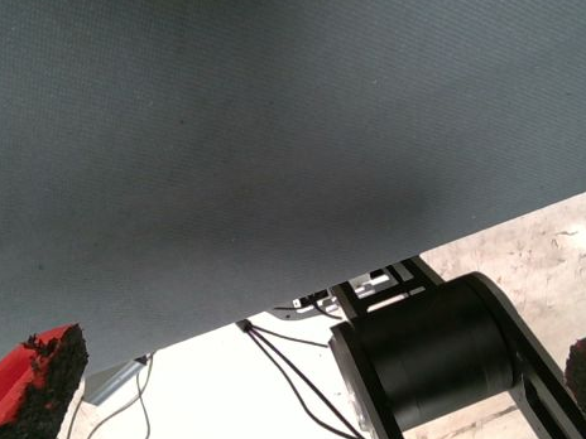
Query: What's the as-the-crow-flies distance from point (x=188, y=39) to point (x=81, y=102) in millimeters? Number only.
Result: 31
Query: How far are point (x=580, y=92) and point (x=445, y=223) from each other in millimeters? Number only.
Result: 60
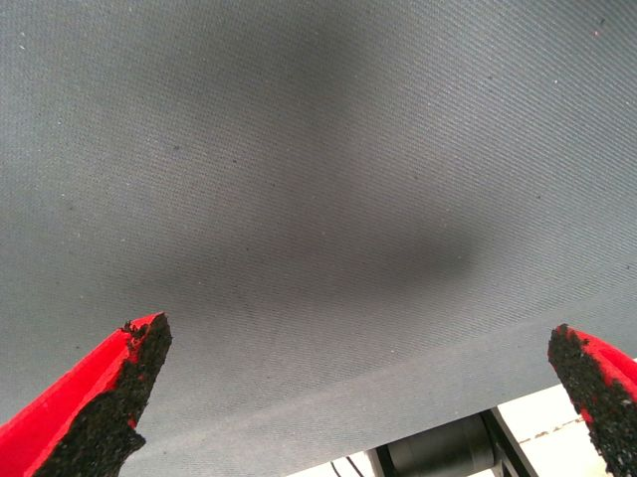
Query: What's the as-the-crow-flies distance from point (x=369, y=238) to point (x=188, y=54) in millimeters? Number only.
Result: 78
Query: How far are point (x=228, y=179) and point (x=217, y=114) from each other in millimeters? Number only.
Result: 19
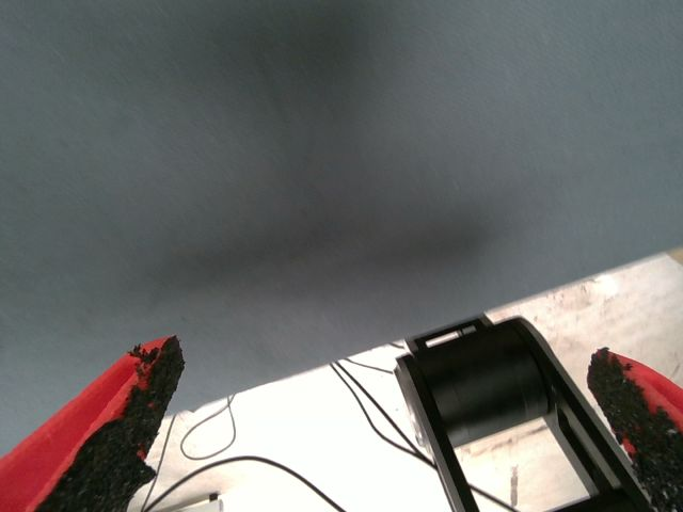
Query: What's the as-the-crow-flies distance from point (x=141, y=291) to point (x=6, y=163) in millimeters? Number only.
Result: 53
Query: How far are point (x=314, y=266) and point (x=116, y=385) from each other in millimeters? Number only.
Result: 87
